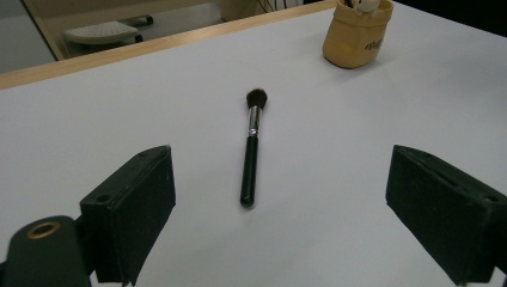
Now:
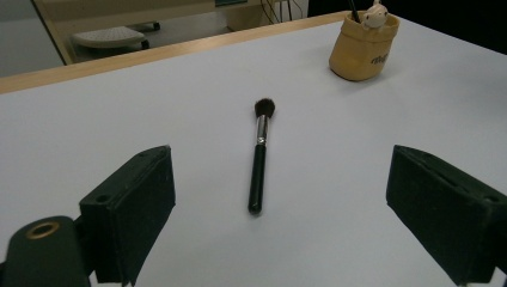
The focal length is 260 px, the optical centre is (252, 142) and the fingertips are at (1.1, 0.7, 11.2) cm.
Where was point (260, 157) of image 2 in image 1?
[252, 149]
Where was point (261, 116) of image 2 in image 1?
[252, 107]
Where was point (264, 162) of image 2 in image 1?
[257, 154]
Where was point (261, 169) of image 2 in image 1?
[253, 161]
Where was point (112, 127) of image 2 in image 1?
[104, 124]
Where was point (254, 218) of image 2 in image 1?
[246, 211]
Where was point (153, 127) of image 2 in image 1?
[146, 123]
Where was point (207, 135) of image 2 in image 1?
[199, 129]
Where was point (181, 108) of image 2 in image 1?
[173, 102]
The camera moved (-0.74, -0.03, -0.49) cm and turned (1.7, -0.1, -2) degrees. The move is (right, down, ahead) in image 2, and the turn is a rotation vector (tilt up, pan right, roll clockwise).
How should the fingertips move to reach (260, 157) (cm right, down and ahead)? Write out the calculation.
Match in image 1: (252, 149)
Lens distortion: small
Corrected for the turn = (252, 149) rotated by (-1.7, 0.1, 2) degrees = (252, 157)
Parallax in x = 252 - 260 = -8 px, too small to triangulate
Depth by eye ≈ 24.7 cm
Right of the camera = (x - centre x) × depth / focal length = (260 - 252) × 24.7 / 260 = 0.8 cm
Down from the camera = (y - centre y) × depth / focal length = (157 - 142) × 24.7 / 260 = 1.4 cm
From the fingertips = (right, down, depth) - fingertips = (0.8, 1.4, 24.7) - (1.1, 0.7, 11.2) = (-0.3, 0.7, 13.5) cm
Between the fingers? no
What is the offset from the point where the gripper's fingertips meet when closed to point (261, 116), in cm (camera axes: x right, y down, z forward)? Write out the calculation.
Match in image 1: (252, 107)
Lens distortion: small
Corrected for the turn = (252, 107) rotated by (-1.7, 0.1, 2) degrees = (254, 115)
Parallax in x = 254 - 261 = -7 px, too small to triangulate
Depth by eye ≈ 29.2 cm
Right of the camera = (x - centre x) × depth / focal length = (261 - 252) × 29.2 / 260 = 1.0 cm
Down from the camera = (y - centre y) × depth / focal length = (116 - 142) × 29.2 / 260 = -2.9 cm
From the fingertips = (right, down, depth) - fingertips = (1.0, -2.9, 29.2) - (1.1, 0.7, 11.2) = (-0.1, -3.6, 18.0) cm
Between the fingers? no
